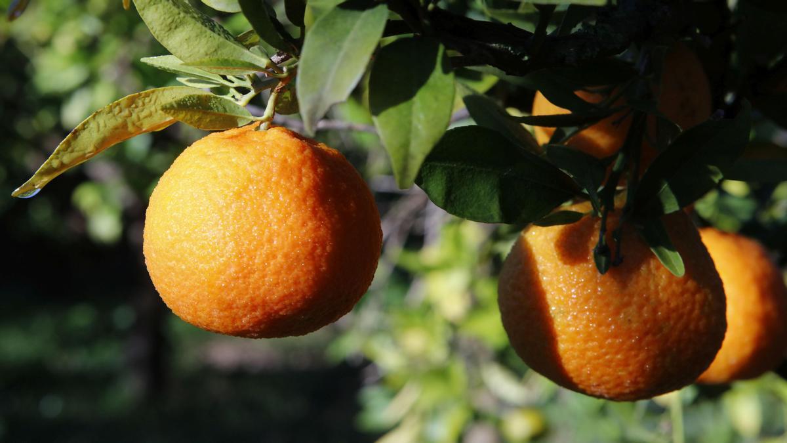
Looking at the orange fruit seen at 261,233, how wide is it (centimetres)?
That'd be about 7.1 cm.
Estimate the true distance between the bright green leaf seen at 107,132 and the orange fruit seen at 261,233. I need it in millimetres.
They're about 53 mm apart.
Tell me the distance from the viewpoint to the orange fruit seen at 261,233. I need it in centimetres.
It's about 34.2 cm away.
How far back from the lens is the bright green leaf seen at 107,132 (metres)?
That's 0.333 m.
